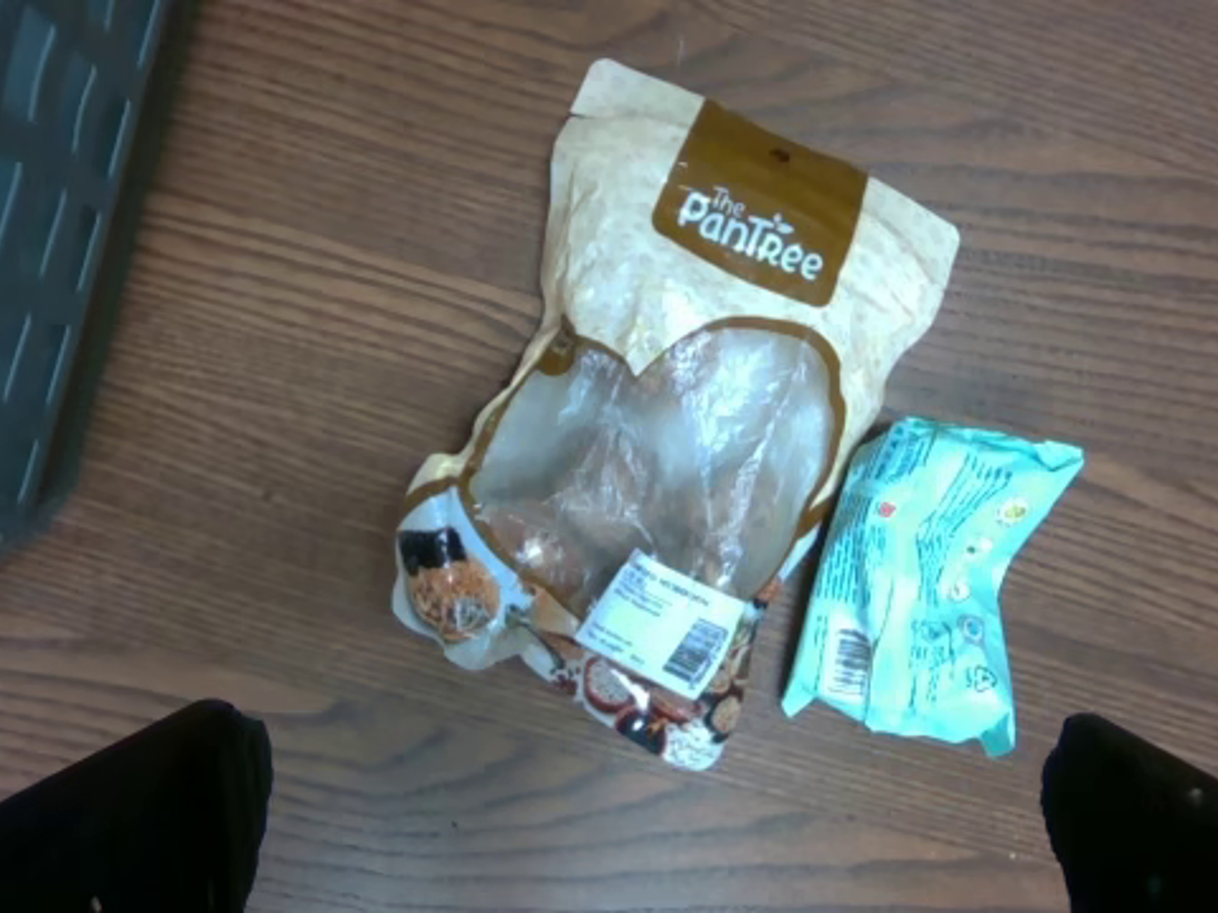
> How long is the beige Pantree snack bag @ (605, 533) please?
About 21 cm
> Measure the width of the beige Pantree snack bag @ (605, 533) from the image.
About 12 cm
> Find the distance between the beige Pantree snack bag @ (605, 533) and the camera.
About 28 cm
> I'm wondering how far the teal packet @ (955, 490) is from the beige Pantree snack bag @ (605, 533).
About 12 cm
